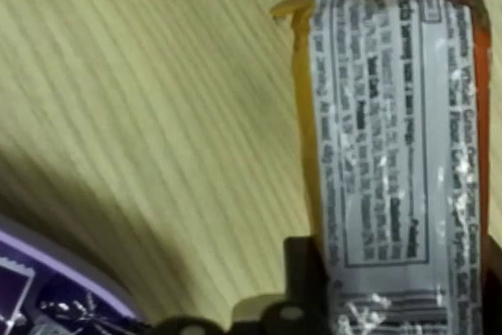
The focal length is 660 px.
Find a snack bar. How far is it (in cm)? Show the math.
Position in the image: (390, 141)
Endpoints: (310, 214), (486, 182)
Apparent span = √((486 − 310)² + (214 − 182)²) = 179 px
True span ≈ 3.9 cm
Distance = focal length × true span ÷ apparent span = 660 × 3.9 ÷ 179 = 14.4 cm
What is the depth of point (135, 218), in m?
0.245
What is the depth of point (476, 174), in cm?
14.1
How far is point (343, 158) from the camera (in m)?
0.144
